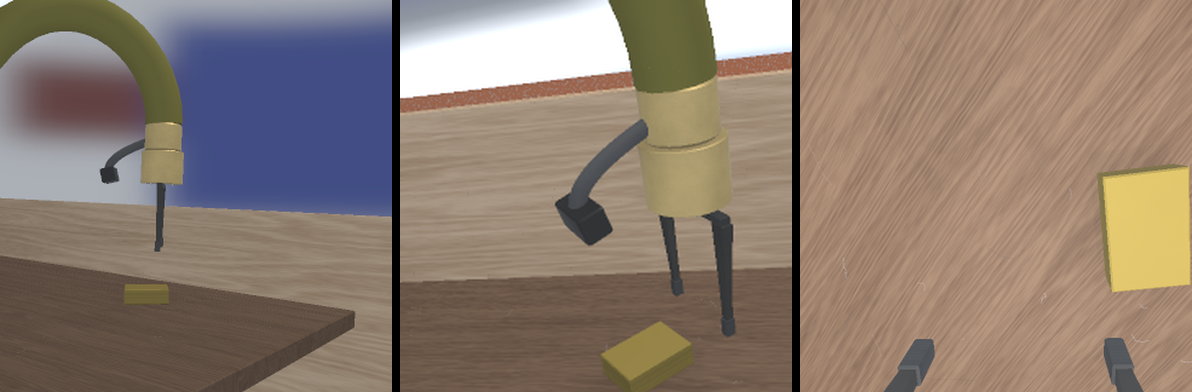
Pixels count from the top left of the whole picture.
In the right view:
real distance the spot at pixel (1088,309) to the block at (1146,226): 8.4 cm.
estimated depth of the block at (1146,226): 17.0 cm.
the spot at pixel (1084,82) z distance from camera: 18.9 cm.
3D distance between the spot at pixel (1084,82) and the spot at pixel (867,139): 15.0 cm.
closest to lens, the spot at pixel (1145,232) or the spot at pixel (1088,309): The spot at pixel (1145,232).
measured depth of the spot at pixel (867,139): 22.4 cm.
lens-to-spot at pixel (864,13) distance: 20.9 cm.
